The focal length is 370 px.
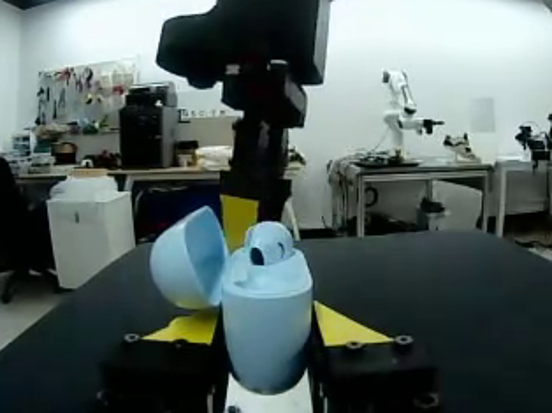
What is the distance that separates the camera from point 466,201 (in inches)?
117.99

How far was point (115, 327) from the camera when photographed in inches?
14.19

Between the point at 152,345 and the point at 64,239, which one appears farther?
the point at 64,239

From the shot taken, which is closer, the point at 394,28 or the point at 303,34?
the point at 303,34

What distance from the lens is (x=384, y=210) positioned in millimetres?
3148

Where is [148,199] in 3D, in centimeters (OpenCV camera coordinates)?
(-97.9, -4.1, 274.4)

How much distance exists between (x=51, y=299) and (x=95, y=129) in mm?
1657

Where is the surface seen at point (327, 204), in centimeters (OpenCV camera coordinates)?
(44.1, -1.2, 314.9)

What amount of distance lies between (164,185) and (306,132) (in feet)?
4.088

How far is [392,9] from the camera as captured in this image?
2.878 metres

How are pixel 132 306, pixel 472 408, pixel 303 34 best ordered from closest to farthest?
1. pixel 303 34
2. pixel 472 408
3. pixel 132 306

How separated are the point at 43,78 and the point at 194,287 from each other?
3.917m

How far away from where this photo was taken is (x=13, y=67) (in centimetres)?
291.9

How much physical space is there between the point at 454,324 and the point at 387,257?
0.234 m

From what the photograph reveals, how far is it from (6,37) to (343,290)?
13.182 feet

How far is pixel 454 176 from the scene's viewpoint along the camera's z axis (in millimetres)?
2214

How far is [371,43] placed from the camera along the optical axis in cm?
292.5

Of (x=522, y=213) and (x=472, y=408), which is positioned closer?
(x=472, y=408)

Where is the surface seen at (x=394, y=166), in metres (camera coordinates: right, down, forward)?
(0.755, -0.247, 2.268)

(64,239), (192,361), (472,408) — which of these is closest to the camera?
(192,361)

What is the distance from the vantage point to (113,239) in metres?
2.111

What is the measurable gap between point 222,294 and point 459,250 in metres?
0.570

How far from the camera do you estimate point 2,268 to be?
2184 mm
